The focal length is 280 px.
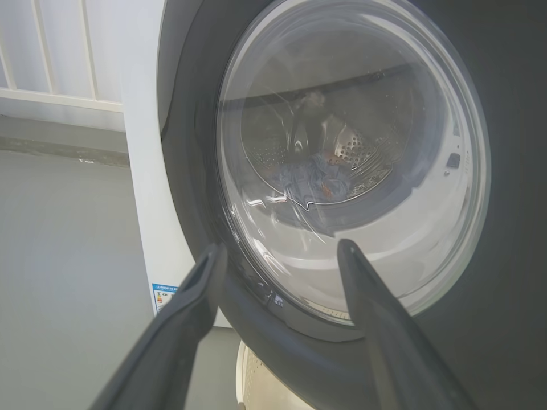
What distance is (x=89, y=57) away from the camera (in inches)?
39.87

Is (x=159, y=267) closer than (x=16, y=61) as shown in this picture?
Yes

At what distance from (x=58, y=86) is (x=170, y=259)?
1023 millimetres

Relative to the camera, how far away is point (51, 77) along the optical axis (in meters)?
1.071

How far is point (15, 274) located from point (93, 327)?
0.292 meters

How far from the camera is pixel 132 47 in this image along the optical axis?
36.4cm

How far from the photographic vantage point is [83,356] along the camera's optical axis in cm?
56.0

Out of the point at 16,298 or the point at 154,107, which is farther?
the point at 16,298

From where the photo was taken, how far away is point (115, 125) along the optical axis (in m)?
1.228

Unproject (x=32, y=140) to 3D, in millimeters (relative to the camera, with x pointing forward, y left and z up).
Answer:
(1137, 973, 259)

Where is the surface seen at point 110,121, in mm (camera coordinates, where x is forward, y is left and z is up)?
(1218, 702, 363)

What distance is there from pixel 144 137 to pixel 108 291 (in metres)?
0.470

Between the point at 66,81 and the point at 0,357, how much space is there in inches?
38.51

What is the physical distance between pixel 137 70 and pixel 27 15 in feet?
3.334

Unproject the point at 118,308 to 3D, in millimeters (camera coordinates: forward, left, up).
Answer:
(665, 358, -242)

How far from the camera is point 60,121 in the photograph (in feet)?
4.035

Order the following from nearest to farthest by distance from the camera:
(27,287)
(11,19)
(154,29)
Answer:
(154,29) → (27,287) → (11,19)

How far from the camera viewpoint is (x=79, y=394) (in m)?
0.501

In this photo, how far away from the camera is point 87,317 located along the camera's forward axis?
2.083 ft

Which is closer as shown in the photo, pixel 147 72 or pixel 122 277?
pixel 147 72

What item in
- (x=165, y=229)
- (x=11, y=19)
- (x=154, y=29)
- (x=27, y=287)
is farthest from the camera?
(x=11, y=19)

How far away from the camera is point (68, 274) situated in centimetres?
73.2

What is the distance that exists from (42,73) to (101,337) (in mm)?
1053
